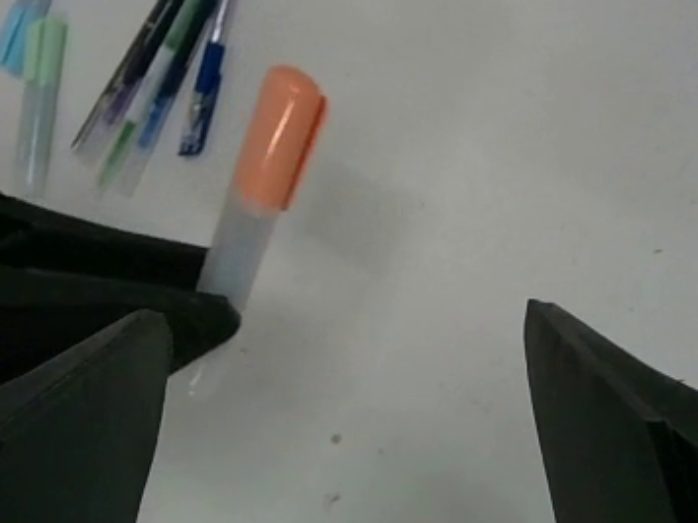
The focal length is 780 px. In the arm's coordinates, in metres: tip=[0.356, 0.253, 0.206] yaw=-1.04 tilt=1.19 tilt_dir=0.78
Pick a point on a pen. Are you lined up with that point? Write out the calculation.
Pen: at (109, 109)
Going straight down, the gripper lands at: (613, 364)
Offset right in the picture ≈ -0.282 m
Offset up in the picture ≈ 0.162 m
Picture right, in the arm's axes = (cos(yaw), sin(yaw)) = (cos(-1.04), sin(-1.04)) = (0.506, -0.862)
Picture up, in the arm's axes = (-sin(yaw), cos(yaw)) = (0.862, 0.506)
Move = offset right × picture right + offset up × picture up = -0.282 × (0.506, -0.862) + 0.162 × (0.862, 0.506) = (-0.003, 0.325) m
New position = tip + move = (0.356, 0.253) + (-0.003, 0.325) = (0.353, 0.578) m
Length of the move = √((-0.003)² + 0.325²) = 0.325 m
Lined up (within 0.02 m)? 0.325 ≥ 0.02, so no
